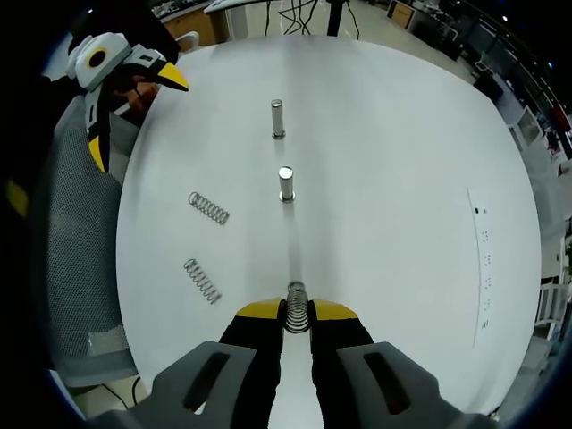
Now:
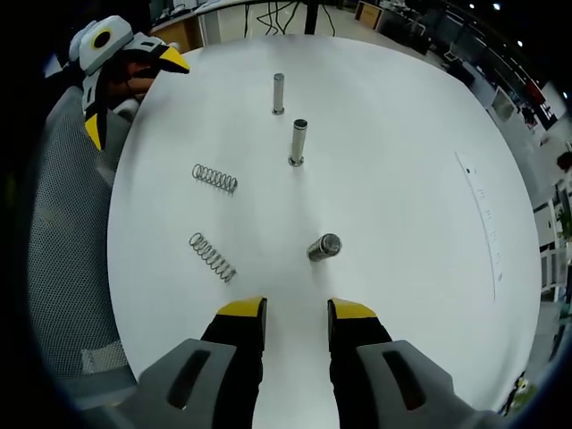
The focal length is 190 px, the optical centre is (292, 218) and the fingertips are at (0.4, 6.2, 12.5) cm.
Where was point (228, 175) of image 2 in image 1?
[220, 208]
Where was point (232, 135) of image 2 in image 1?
[230, 160]
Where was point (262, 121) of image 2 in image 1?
[262, 146]
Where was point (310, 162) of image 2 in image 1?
[303, 194]
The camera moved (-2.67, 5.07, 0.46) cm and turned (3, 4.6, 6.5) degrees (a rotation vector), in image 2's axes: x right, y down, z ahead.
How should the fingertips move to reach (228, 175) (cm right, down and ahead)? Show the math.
In image 1: (220, 208)
Lens distortion: small
Corrected for the turn = (220, 208) rotated by (-3, -4.6, -6.5) degrees = (202, 227)
Disparity in y = 227 - 175 = 52 px
Pixels from centre = 227 - 218 = 9 px
Depth = (focal length * move down - pixels from centre * move ahead) / disparity = (190 * 5.07 - 9 * 0.46) / 52 = (963.3 - 4.14) / 52 = 959.16 / 52 = 18.4 cm
Right of the camera ≈ -6.6 cm
Down from the camera ≈ -4.4 cm
Offset = (right, down, depth) - fingertips = (-6.6, -4.4, 18.4) - (0.4, 6.2, 12.5) = (-7.0, -10.6, 5.9) cm
If I closed now, would that point be between the fingertips? no
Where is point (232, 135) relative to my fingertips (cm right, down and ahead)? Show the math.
In image 1: (230, 160)
Lens distortion: too large to triangulate
Depth by eye ≈ 20.8 cm
Right of the camera ≈ -7.3 cm
Down from the camera ≈ -10.2 cm
Offset = (right, down, depth) - fingertips = (-7.3, -10.2, 20.8) - (0.4, 6.2, 12.5) = (-7.7, -16.4, 8.3) cm
If I closed now, would that point be between the fingertips? no
